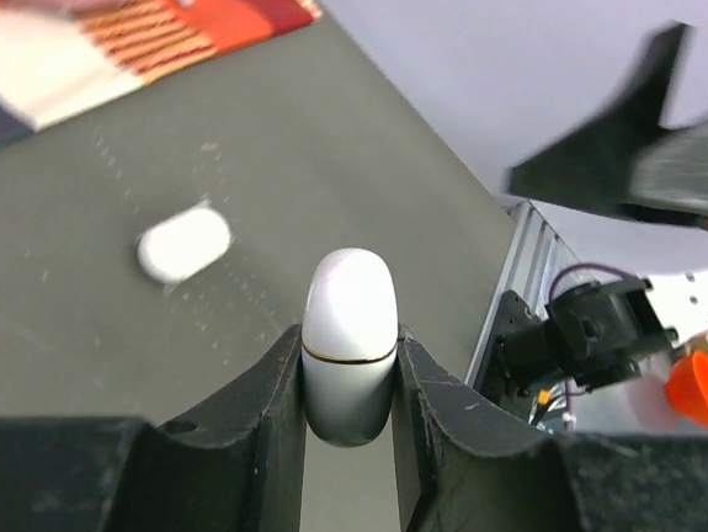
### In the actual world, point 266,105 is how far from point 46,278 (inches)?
10.4 inches

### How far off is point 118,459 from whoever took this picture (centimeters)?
3.4 centimeters

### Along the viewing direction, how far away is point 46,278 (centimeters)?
27.2 centimeters

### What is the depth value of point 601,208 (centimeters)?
24.9 centimeters

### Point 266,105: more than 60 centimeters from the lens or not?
no

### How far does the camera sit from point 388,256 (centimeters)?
47.3 centimeters

